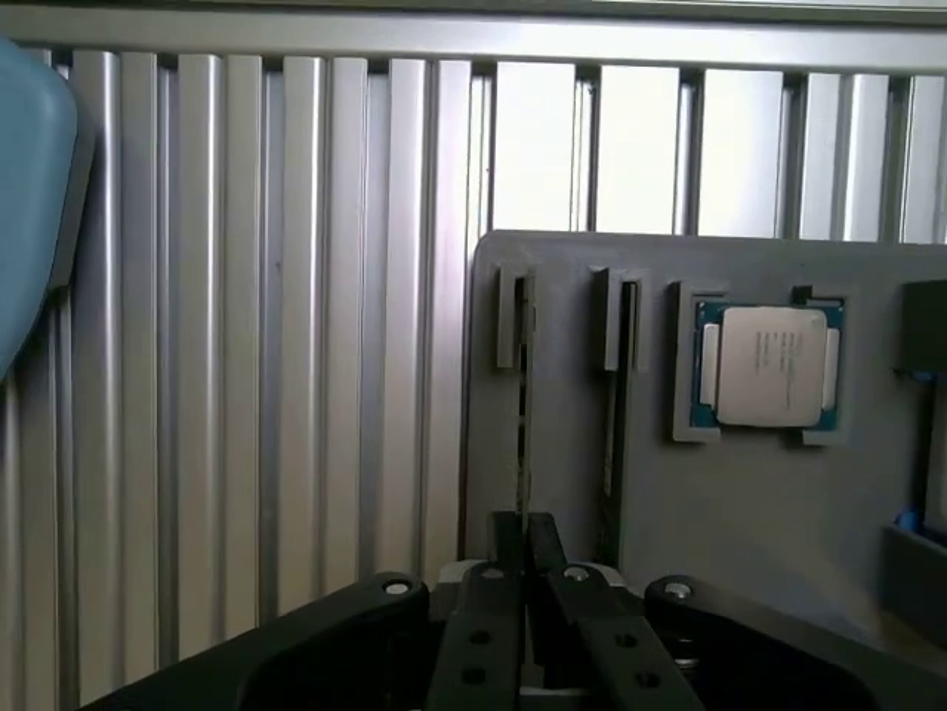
The square silver chip lies at roughly 0.204 m from the camera.
The square silver chip is approximately 0.037 m in width.
